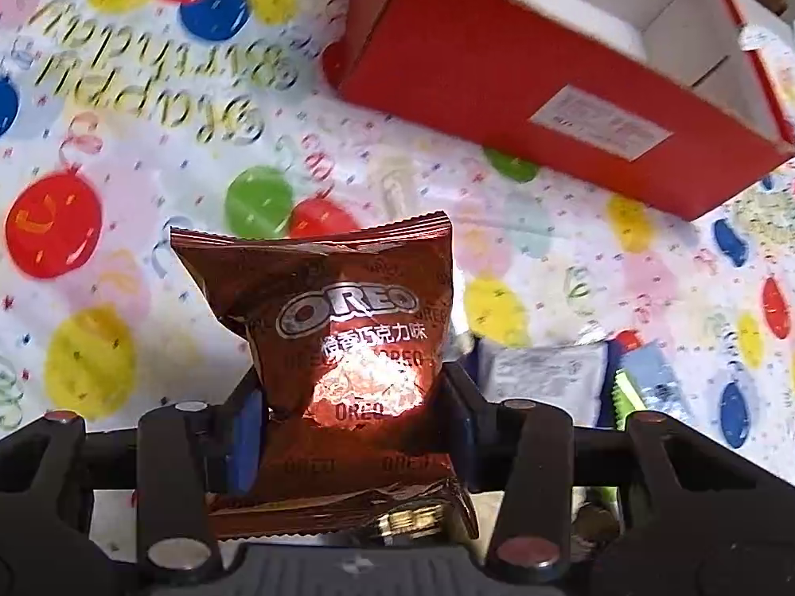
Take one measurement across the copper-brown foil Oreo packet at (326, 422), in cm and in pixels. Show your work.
Real size ≈ 7.2 cm
Endpoints: (311, 239), (335, 530)
Size in the image = sqrt((335 - 311)^2 + (530 - 239)^2) = 292 px
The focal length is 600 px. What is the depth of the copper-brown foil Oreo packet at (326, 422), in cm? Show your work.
Distance from the camera = focal length * real size / size in the image = 600 * 7.2 / 292 = 14.8 cm
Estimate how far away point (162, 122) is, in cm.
28.0
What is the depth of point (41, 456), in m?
0.084
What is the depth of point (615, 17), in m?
0.480
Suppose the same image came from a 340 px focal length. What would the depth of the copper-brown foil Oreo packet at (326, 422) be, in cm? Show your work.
Distance from the camera = focal length * real size / size in the image = 340 * 7.2 / 292 = 8.4 cm
